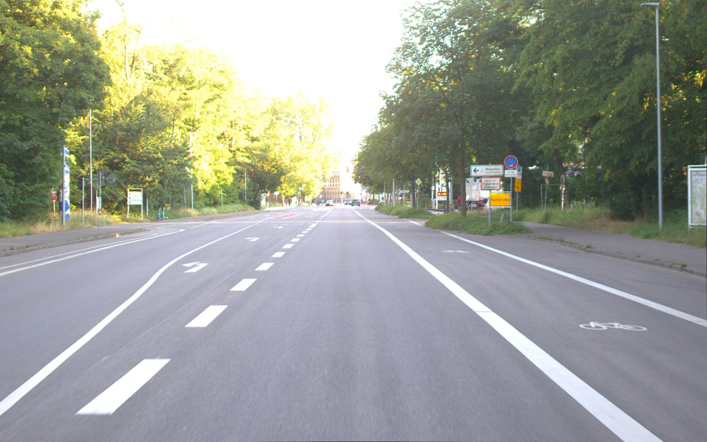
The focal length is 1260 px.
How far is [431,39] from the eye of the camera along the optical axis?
61.6 m

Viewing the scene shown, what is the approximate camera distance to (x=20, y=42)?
63.6 m

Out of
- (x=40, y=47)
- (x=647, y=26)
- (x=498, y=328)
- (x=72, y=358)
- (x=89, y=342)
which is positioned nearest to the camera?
(x=72, y=358)

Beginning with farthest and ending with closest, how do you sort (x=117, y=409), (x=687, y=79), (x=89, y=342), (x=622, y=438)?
1. (x=687, y=79)
2. (x=89, y=342)
3. (x=117, y=409)
4. (x=622, y=438)

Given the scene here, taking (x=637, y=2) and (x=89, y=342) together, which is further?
(x=637, y=2)

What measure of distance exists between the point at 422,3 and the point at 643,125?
1600 cm

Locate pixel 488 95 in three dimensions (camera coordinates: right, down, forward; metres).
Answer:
(6.58, -5.75, 60.48)

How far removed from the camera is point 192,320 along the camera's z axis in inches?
599

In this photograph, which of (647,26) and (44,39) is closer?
(647,26)

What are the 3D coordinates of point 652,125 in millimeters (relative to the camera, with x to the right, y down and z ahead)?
(12232, -3671, 51217)

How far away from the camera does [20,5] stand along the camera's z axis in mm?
64029

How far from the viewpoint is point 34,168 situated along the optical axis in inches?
2601

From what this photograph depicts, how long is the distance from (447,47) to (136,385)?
51.7 meters

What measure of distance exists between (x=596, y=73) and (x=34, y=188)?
3012 centimetres

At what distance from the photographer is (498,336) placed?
13759 mm

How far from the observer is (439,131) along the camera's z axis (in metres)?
59.8

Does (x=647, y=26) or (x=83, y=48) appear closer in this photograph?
(x=647, y=26)

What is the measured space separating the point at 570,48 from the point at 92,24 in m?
25.7

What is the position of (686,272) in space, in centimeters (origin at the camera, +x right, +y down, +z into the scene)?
(717, 118, 2695)

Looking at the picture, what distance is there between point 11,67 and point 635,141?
110 feet

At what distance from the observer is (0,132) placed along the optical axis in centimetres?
6091

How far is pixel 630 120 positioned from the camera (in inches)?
1935

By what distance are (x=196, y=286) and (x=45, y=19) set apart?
156 feet
